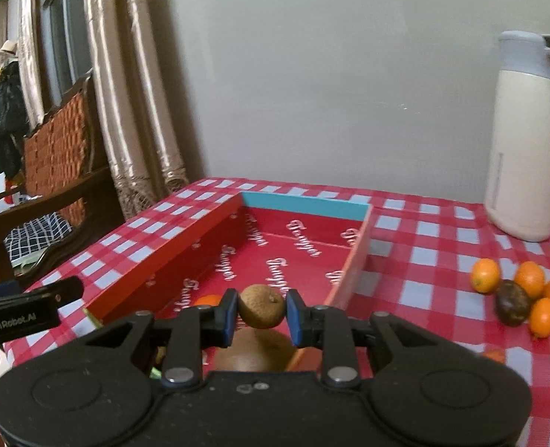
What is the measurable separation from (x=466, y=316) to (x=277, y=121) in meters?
0.473

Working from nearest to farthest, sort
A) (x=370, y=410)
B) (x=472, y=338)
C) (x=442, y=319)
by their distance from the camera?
(x=370, y=410)
(x=472, y=338)
(x=442, y=319)

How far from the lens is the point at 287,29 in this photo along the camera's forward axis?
42.4cm

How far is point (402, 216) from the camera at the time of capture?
13.98 inches

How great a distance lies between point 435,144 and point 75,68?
1609 millimetres

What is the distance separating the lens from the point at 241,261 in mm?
311

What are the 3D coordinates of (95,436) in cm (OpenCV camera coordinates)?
(-3.1, 3.8, 3.0)

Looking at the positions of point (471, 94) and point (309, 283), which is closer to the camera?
point (309, 283)

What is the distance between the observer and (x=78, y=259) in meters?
0.363

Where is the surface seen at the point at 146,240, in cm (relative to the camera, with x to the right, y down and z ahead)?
(-19.5, 2.5, 39.0)

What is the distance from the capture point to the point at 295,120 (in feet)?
1.677

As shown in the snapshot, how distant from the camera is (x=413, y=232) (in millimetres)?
317

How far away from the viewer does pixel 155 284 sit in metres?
0.241

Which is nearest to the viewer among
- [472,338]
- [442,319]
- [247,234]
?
[472,338]

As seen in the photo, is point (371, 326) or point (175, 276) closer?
point (371, 326)

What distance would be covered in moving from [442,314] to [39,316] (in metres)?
0.303

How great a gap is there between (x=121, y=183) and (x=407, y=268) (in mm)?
670

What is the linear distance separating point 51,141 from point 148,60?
0.825 m

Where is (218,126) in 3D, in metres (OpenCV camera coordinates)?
(-0.129, -0.227, 0.610)

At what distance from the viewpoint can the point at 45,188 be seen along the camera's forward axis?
1.046 metres

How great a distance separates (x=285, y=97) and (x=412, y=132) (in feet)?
0.808

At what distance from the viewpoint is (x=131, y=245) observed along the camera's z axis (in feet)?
1.242

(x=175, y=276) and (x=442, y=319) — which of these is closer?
(x=442, y=319)
